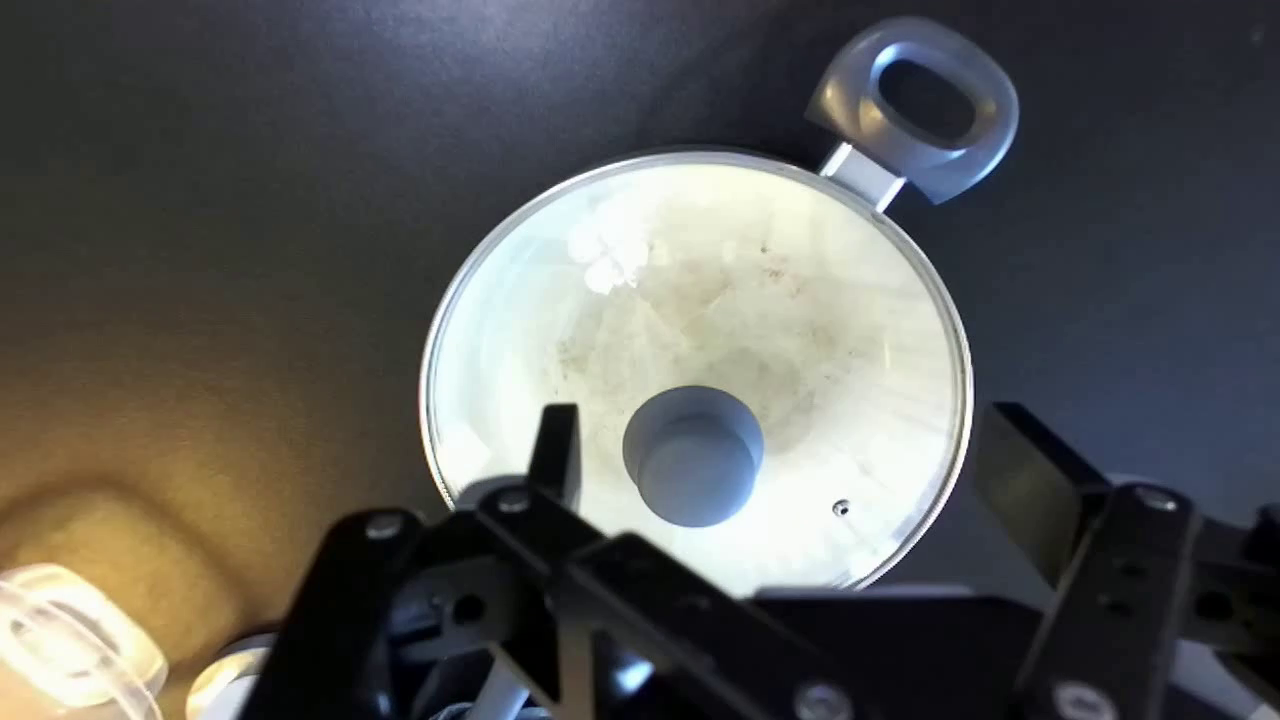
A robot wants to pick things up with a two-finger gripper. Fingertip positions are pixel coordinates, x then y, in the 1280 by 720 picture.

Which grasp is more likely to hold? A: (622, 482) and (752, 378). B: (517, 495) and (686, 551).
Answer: A

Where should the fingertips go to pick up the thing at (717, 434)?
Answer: [[599, 442], [784, 434]]

